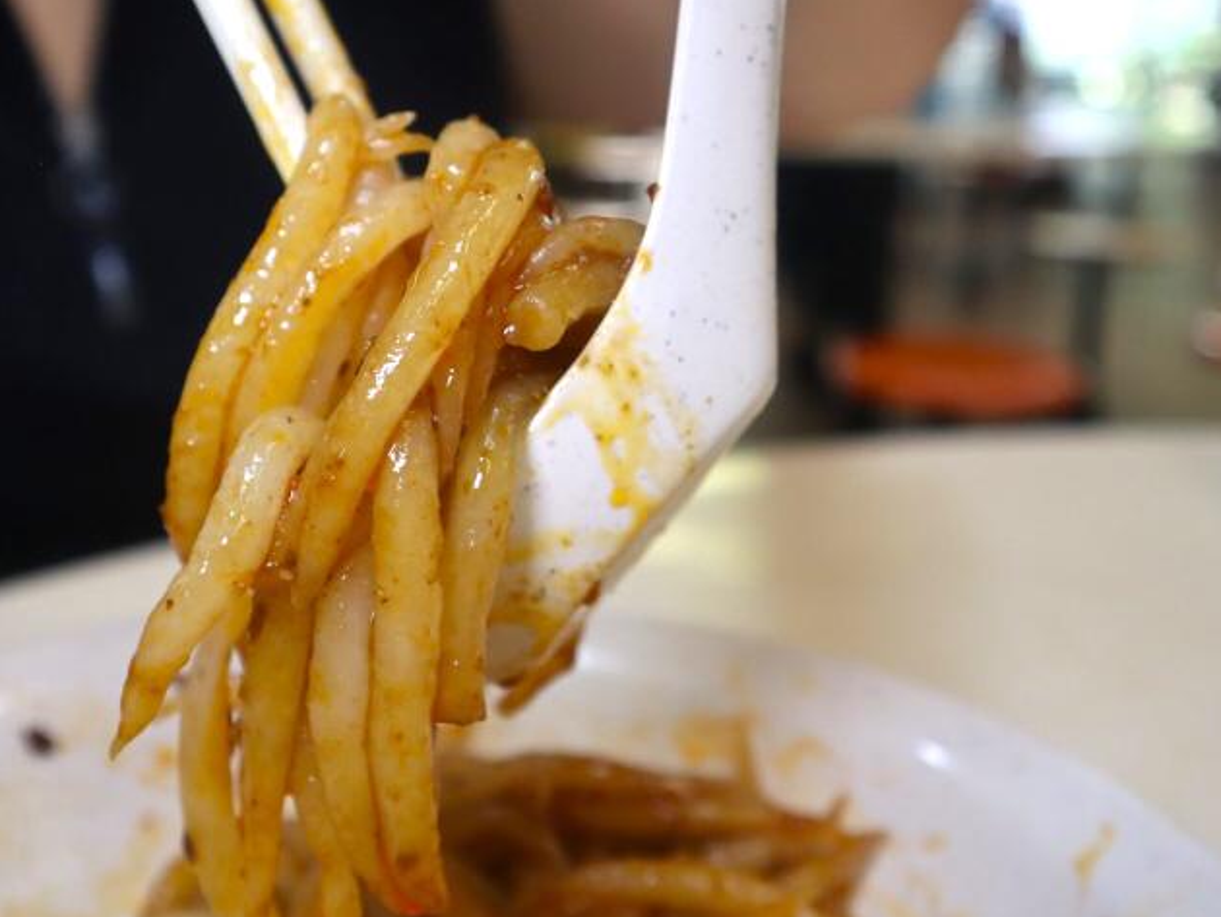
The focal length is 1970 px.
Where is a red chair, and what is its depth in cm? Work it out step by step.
Position in the image: (956, 379)
Opposite edges: (828, 367), (1088, 388)
Size in pixels = sqrt((1088 - 828)^2 + (388 - 367)^2) = 261 px
Actual size ≈ 32.0 cm
Distance = focal length * actual size / size in pixels = 1970 * 32.0 / 261 = 241.5 cm
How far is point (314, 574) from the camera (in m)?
0.793
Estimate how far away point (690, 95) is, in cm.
78.7
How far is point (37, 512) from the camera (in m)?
1.363
